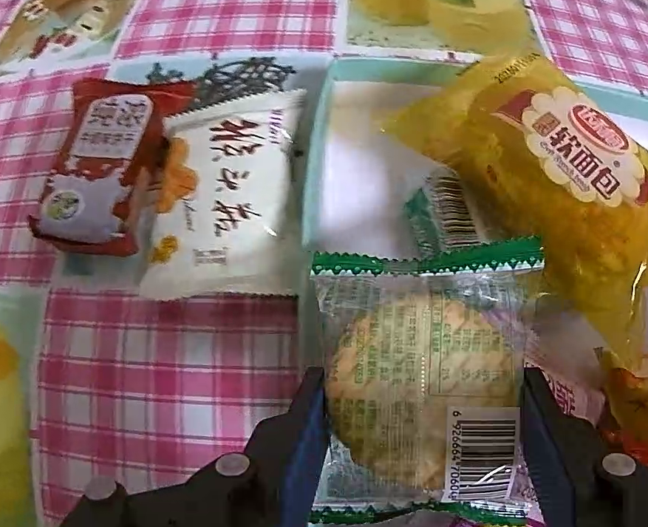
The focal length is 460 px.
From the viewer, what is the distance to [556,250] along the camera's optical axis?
11.9cm

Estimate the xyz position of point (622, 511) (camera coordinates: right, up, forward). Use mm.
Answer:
(47, -42, 55)

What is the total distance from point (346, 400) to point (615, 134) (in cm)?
10.9

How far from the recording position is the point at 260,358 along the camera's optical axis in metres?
0.164

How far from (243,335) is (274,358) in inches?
0.57

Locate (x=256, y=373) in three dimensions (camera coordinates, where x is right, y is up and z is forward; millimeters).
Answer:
(-26, -40, 162)

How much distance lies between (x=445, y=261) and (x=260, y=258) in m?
0.072

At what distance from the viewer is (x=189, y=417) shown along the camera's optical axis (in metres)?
0.157

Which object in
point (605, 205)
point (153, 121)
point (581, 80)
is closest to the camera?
point (605, 205)

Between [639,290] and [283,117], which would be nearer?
[639,290]

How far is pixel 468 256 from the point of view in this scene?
12.1 cm

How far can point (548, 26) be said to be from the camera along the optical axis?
0.752 ft

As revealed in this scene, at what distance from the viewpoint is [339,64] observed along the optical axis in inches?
6.90

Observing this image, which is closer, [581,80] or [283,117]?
[283,117]

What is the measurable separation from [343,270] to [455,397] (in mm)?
45

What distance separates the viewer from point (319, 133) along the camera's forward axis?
169mm

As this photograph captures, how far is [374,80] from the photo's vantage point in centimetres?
18.5

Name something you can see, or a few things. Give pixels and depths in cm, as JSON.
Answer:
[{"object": "round biscuit", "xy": [422, 383], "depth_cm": 10.4}, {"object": "pink-checked bench", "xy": [162, 383], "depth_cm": 16.1}, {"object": "shallow mint-rimmed white box", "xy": [315, 170], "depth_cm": 16.3}]
